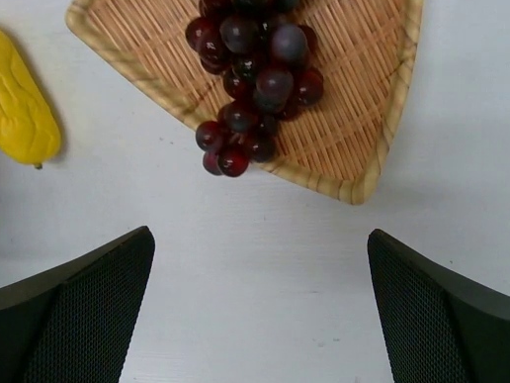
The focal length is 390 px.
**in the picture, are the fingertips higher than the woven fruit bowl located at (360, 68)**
No.

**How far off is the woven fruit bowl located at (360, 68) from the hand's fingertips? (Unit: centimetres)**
The distance separating the woven fruit bowl from the fingertips is 14.5 centimetres.

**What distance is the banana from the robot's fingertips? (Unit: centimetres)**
The distance from the fingertips to the banana is 25.4 centimetres.

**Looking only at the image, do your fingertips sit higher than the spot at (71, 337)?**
Yes.

